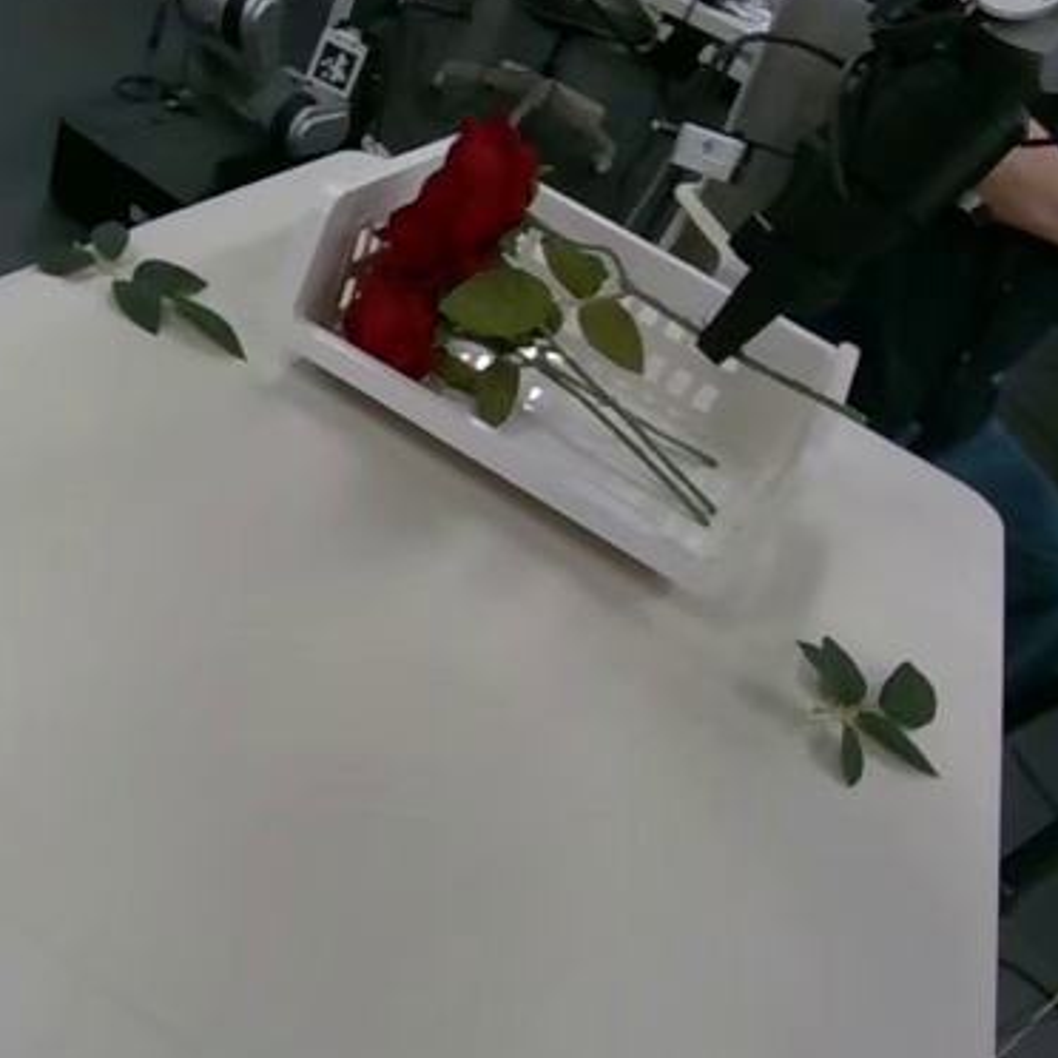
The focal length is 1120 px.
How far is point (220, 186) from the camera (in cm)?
231.3
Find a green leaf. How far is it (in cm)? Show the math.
Pixel: (908, 695)
Opposite edges: (888, 678), (931, 720)
Size in pixels = sqrt((931 - 888)^2 + (720 - 678)^2) = 60 px
True size ≈ 3.8 cm
Distance = focal length * true size / size in pixels = 1120 * 3.8 / 60 = 70.9 cm
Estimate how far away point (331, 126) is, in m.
2.304
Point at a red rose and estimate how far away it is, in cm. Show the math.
Pixel: (396, 322)
Opposite edges: (353, 297), (430, 340)
Size in pixels = sqrt((430 - 353)^2 + (340 - 297)^2) = 88 px
True size ≈ 6.1 cm
Distance = focal length * true size / size in pixels = 1120 * 6.1 / 88 = 77.6 cm
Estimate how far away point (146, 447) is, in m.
0.665
